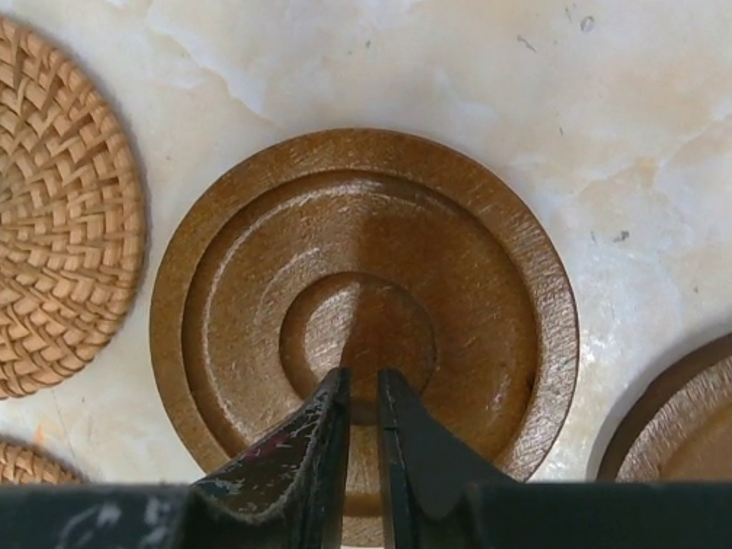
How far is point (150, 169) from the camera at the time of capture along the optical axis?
154mm

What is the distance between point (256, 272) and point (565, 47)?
9.3 cm

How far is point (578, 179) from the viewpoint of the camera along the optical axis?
14.1 centimetres

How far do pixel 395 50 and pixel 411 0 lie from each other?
1.2 cm

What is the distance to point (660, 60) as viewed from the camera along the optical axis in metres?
0.134

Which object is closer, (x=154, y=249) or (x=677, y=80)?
(x=677, y=80)

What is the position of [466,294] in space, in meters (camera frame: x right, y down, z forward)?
(0.025, 0.005, 0.140)

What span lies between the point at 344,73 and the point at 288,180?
1.20 inches

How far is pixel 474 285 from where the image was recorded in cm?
14.0

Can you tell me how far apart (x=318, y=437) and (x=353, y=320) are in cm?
4.7

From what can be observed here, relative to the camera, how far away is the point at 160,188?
6.08 inches

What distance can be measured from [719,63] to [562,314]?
0.226ft

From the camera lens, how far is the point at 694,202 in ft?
0.452

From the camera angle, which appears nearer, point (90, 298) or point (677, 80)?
point (677, 80)

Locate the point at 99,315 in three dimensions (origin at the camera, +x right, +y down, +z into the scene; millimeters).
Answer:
(-73, 11, 156)

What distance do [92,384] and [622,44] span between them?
0.168 meters

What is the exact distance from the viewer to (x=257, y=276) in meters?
0.147

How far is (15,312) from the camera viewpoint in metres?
0.160

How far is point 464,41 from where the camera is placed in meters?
0.139

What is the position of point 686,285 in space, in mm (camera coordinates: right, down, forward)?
(81, 3, 141)

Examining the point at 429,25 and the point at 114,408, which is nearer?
the point at 429,25
